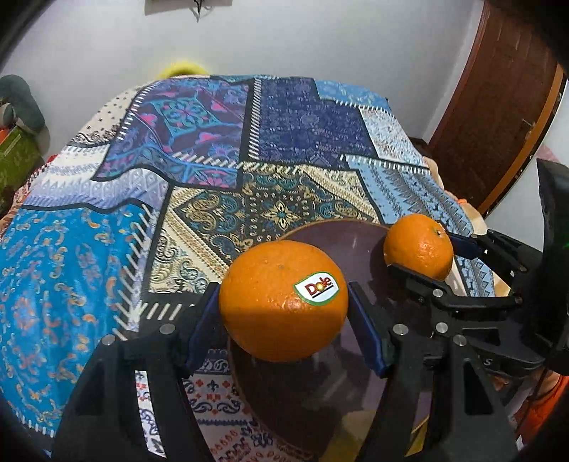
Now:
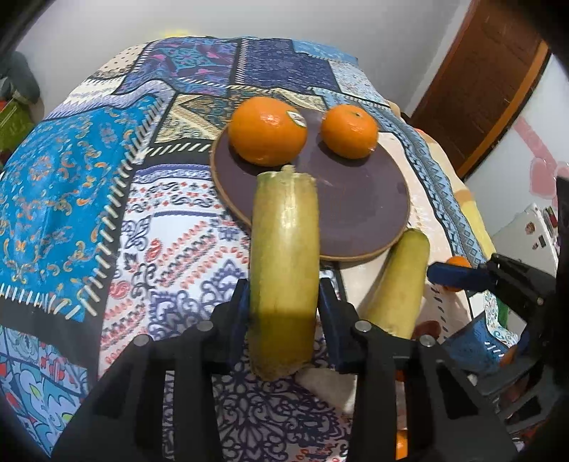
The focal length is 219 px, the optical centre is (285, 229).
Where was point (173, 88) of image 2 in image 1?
[166, 178]
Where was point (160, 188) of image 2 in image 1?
hidden
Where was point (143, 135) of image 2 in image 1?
[132, 279]
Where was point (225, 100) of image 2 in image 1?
[236, 196]
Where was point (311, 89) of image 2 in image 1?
[344, 159]
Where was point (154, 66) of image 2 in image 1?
[141, 137]
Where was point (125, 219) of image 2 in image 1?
[140, 407]
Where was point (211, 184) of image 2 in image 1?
[232, 380]
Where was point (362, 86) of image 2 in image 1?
[399, 143]
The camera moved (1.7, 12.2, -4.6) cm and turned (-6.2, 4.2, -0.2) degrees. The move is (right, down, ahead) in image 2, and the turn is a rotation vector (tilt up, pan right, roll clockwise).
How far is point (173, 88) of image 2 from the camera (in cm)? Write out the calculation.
Same point in image 1: (166, 178)
Lens distortion: too large to triangulate
Depth by eye ≈ 23.1 cm
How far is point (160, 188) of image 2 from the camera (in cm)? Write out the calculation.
Same point in image 1: hidden, so can't triangulate
Depth by eye ≈ 15.3 cm
